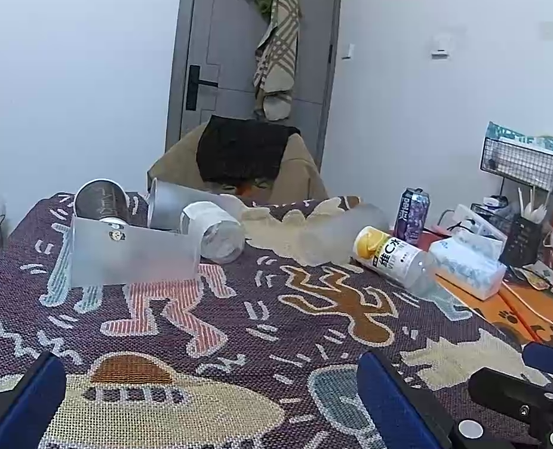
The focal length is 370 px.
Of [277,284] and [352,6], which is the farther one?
[352,6]

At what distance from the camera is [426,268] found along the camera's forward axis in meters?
0.519

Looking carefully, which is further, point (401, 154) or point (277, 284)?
point (401, 154)

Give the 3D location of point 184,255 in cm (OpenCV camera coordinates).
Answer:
(-11.1, 3.7, 43.4)

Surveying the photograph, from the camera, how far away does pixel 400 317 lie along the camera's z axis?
453mm

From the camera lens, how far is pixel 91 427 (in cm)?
20.7

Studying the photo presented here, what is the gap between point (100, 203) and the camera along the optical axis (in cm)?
46.6

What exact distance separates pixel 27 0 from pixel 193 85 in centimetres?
102.4

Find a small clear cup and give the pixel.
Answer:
[219,233]

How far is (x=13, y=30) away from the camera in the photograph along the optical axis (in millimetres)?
1311

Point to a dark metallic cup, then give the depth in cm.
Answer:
(101, 202), 46.6 cm

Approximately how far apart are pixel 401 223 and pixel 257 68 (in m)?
1.408

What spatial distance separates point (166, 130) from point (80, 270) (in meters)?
1.586

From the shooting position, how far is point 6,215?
1.604m

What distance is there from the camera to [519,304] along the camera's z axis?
0.579 m

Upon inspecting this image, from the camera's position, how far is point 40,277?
36.8 cm

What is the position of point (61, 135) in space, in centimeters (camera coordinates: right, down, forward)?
(-106.8, -47.7, 160.4)

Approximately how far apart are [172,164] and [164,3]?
1021mm

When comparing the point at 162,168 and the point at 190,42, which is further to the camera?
the point at 190,42

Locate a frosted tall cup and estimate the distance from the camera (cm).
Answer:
[132, 260], 39.3 cm
